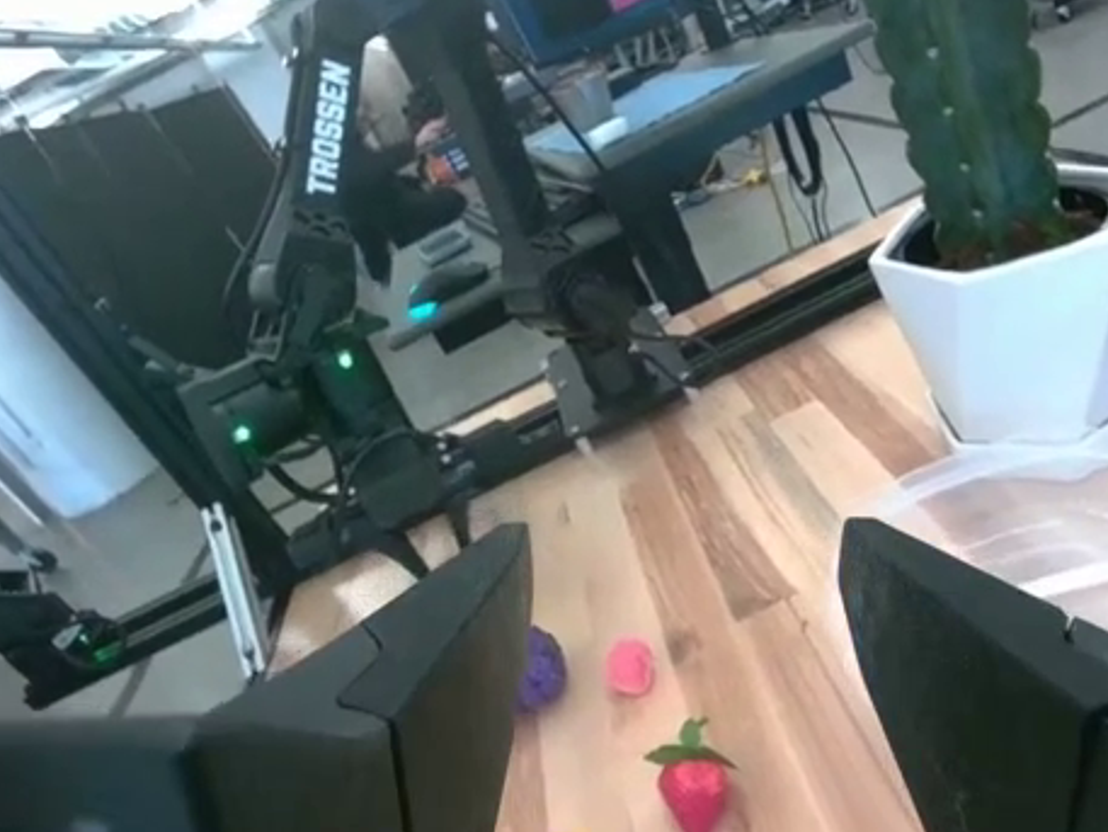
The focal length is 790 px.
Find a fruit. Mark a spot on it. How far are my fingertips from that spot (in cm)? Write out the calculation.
Where the fingertips would meet: at (690, 550), depth ~ 10.9 cm
Fruit: at (694, 777), depth ~ 36.0 cm
Forward = object depth - fingertip depth = 36.0 - 10.9 = 25.1 cm
Right of the fingertips ~ 2.6 cm
Down from the fingertips ~ 14.7 cm
Straight-line distance = sqrt(forward**2 + right**2 + down**2) = sqrt(25.1**2 + 2.6**2 + 14.7**2) = 29.2 cm
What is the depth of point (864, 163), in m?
3.46
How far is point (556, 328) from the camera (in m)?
0.68
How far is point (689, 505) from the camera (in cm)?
58.0
